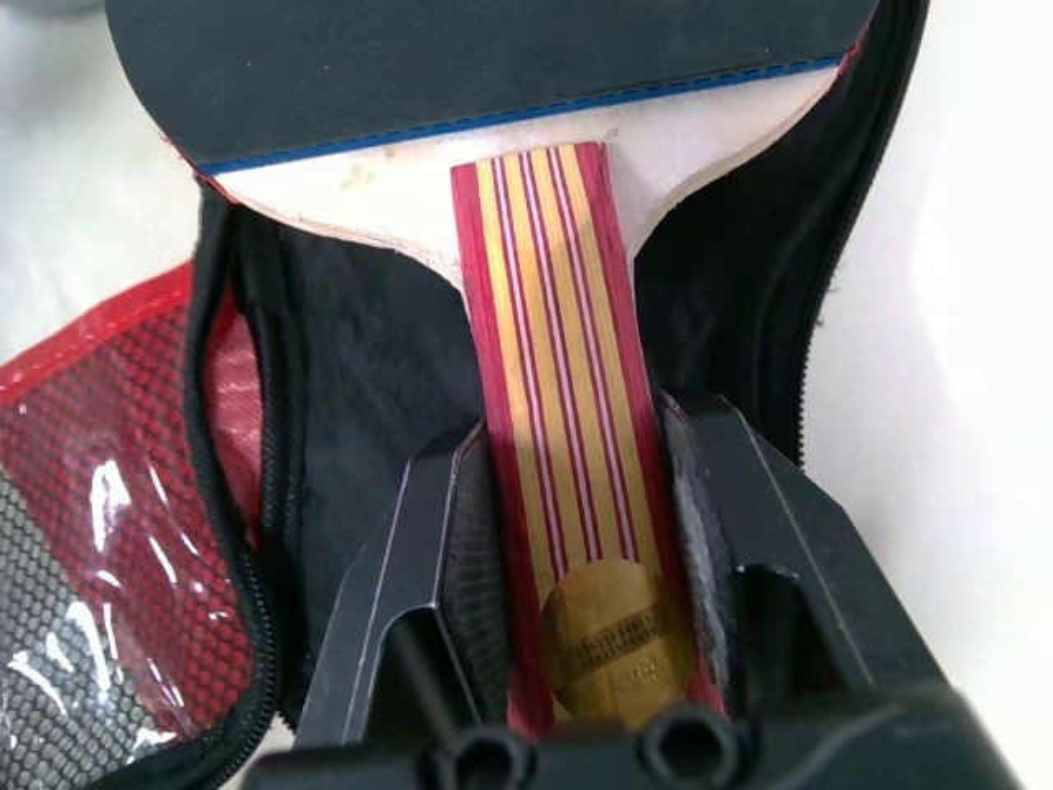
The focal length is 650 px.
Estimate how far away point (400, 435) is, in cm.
14.1
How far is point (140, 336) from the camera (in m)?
0.169
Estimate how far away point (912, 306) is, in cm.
13.4
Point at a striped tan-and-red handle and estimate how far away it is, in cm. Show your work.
Location: (568, 478)
Opposite edges: (494, 451), (655, 427)
Apparent size = √((655 - 494)² + (451 - 427)²) = 163 px
True size ≈ 2.2 cm
Depth = focal length · true size / apparent size = 650 · 2.2 / 163 = 8.8 cm
